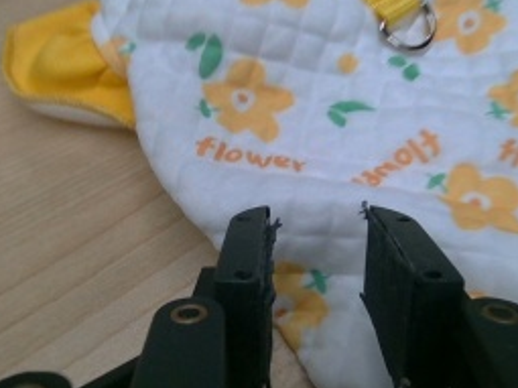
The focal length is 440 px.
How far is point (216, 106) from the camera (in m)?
0.126
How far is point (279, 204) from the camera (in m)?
0.103
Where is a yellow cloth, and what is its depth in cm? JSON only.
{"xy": [59, 74], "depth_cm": 14.8}
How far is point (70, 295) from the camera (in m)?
0.129
